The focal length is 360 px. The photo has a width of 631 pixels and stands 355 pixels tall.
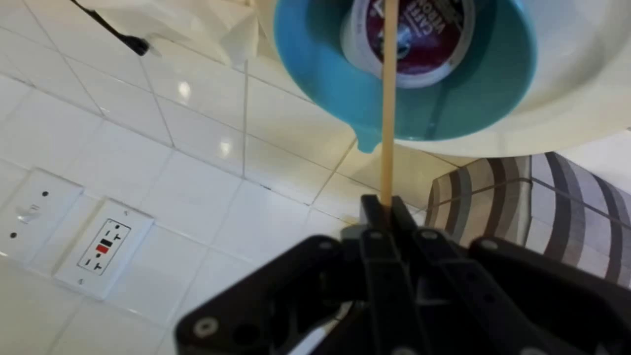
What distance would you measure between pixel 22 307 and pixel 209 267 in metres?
0.21

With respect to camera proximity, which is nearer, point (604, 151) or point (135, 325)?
point (604, 151)

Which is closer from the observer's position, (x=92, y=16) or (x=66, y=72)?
(x=92, y=16)

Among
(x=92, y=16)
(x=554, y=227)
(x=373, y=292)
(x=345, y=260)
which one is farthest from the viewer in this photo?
(x=92, y=16)

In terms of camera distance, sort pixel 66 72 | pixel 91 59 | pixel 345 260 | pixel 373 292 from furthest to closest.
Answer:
pixel 66 72 → pixel 91 59 → pixel 345 260 → pixel 373 292

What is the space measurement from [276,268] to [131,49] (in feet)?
0.93

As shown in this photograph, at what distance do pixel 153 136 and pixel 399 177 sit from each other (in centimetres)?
36.4

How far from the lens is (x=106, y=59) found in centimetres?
37.2

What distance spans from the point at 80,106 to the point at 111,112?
0.06m

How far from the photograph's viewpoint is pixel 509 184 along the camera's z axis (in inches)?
9.63

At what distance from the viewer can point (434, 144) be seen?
0.27 meters

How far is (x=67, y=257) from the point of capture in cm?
45.4

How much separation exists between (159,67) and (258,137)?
120 millimetres

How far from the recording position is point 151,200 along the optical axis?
0.50 meters

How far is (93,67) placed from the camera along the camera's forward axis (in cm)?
40.1

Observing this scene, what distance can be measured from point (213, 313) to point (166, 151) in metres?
0.49

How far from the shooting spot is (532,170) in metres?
0.24

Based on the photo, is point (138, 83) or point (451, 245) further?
point (138, 83)

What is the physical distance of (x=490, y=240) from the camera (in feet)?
0.40

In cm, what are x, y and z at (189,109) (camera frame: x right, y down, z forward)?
(-14.3, -7.7, 40.7)

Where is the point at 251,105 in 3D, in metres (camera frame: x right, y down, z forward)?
(-0.063, -0.069, 0.346)

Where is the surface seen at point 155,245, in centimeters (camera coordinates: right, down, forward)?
(-21.6, 9.0, 48.4)

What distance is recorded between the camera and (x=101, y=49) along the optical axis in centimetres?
35.7
